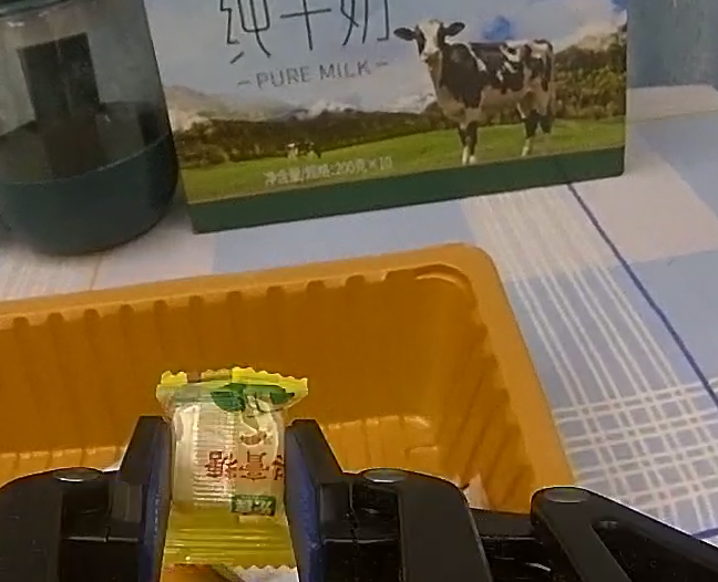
The camera is separated from the spot at (31, 536) by 7.8cm.
Comparing how far the yellow-green candy at (229, 461) and the spot at (305, 32) are from the camera, the farther is the spot at (305, 32).
Of the spot at (491, 237) and the spot at (694, 505), the one farther from the camera is the spot at (491, 237).
The spot at (52, 456) has a depth from the camera of 33.8cm.
In this image, the spot at (167, 439) is behind the spot at (481, 580) by roughly 5.5cm.
